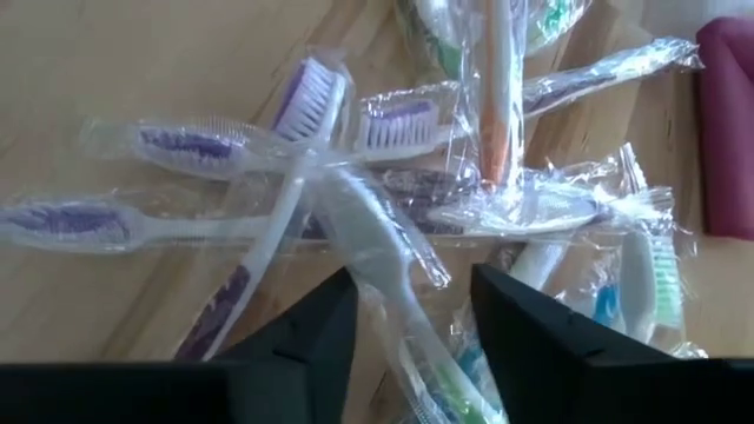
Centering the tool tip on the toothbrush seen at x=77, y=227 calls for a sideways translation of 4 in to the left.
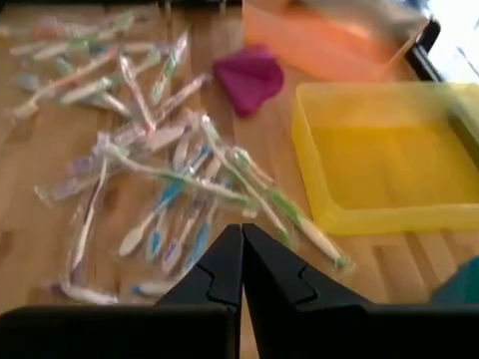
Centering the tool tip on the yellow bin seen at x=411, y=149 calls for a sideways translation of 10 in to the right.
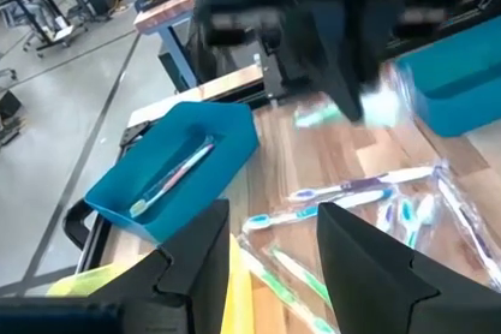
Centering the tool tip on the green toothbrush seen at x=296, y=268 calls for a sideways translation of 2 in to the right.
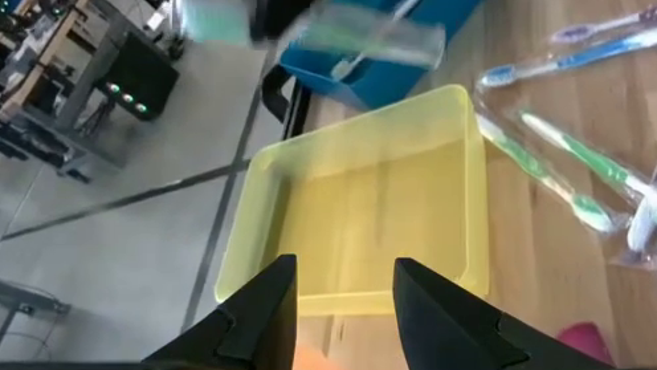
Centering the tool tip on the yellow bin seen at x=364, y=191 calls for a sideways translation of 2 in to the right.
